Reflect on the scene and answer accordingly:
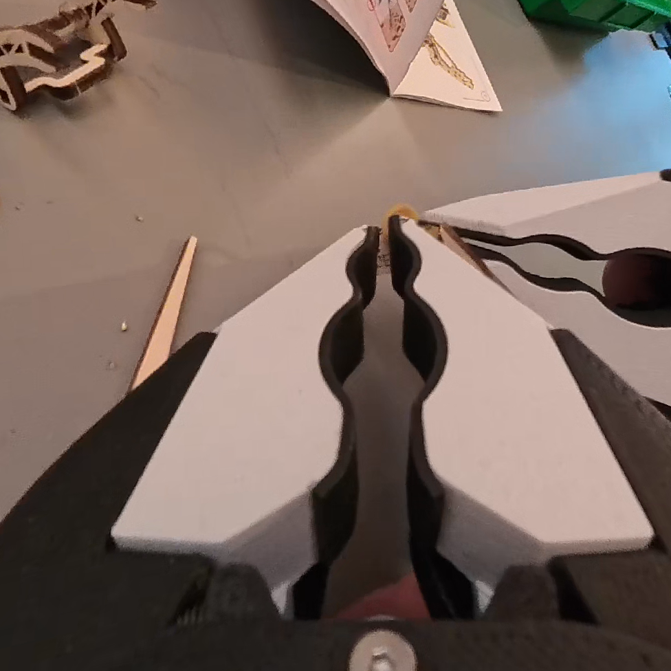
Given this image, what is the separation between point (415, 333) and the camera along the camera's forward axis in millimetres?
103

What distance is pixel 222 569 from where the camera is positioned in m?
0.065

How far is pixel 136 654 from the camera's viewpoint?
0.055m

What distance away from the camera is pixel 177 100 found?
16.7 cm

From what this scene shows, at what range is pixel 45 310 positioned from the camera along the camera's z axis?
13.1cm

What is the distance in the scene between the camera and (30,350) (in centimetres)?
12.7

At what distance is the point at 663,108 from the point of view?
502mm

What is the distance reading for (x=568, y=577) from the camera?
0.061m
